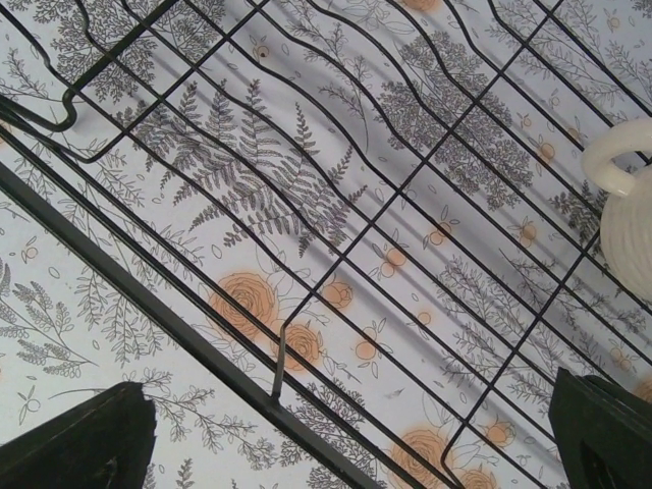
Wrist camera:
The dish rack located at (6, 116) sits 10.6 in from the gripper's fingertips.
